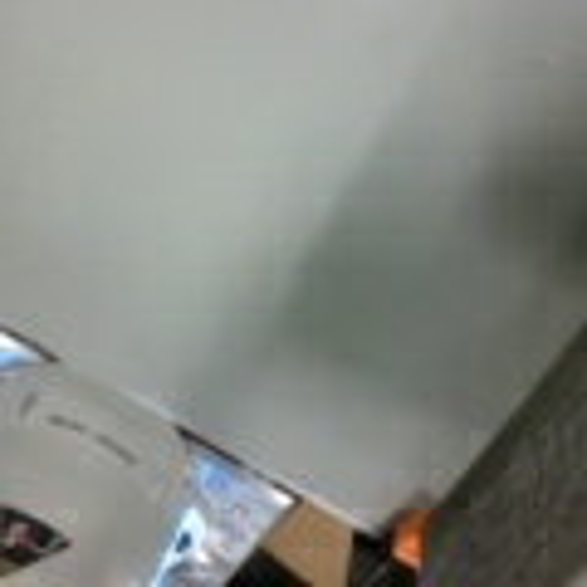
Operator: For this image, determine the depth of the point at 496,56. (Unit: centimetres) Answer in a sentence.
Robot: The distance between the lens and the point at 496,56 is 22.1 cm.
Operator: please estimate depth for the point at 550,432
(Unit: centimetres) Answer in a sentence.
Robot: The range from the camera to the point at 550,432 is 15.6 cm.
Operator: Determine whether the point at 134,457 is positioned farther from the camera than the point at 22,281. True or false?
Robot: true
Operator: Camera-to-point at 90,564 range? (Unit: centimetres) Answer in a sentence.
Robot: Seen from the camera, the point at 90,564 lies at a depth of 35.2 cm.
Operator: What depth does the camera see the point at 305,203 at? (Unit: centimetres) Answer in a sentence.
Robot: From where the picture was taken, the point at 305,203 is about 24.9 cm away.
